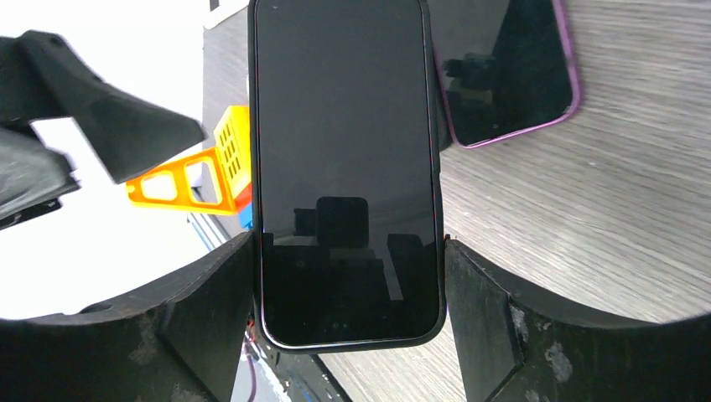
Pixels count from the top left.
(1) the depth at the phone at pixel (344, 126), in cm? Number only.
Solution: 13.9
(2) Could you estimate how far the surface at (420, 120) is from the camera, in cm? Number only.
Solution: 14.0
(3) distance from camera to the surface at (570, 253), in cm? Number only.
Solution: 18.9
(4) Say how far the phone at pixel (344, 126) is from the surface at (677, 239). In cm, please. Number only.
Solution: 15.1
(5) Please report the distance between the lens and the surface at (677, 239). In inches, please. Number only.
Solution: 6.1
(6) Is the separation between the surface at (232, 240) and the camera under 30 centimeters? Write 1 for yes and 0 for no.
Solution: 1
